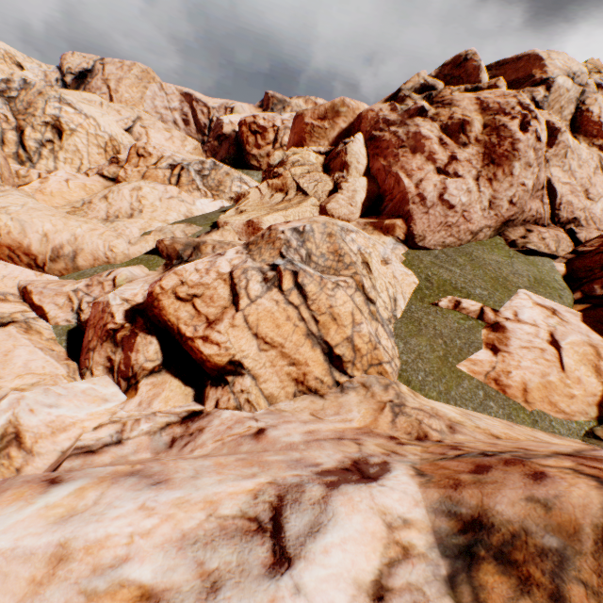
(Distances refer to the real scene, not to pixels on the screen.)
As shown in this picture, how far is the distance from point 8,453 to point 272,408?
4.27 metres

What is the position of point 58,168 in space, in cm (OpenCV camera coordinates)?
(-2909, -1599, 3616)

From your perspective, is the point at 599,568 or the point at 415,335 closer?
the point at 599,568

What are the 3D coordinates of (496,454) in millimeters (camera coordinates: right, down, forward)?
(2342, 1843, 3629)

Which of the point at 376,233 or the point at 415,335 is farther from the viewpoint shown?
the point at 376,233

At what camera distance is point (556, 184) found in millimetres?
12148

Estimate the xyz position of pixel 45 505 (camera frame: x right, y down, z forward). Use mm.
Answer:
(-1854, 1479, 2186)

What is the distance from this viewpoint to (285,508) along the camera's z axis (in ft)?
7.89

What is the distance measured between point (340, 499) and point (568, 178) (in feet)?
52.5

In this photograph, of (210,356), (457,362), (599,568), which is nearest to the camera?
(599,568)

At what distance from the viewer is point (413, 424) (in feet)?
18.4

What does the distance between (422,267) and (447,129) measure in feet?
20.2

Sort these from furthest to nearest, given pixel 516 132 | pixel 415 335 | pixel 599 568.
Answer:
1. pixel 516 132
2. pixel 415 335
3. pixel 599 568

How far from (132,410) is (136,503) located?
14.3 ft

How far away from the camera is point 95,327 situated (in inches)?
287

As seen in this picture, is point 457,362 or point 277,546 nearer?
point 277,546

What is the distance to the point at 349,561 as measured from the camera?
2152 millimetres

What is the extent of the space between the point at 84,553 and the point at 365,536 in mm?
1914

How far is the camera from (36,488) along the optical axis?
2.38 meters

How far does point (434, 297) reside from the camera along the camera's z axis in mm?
9250

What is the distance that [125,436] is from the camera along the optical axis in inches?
211

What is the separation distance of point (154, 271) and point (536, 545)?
34.5ft

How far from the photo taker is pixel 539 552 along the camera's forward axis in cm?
215
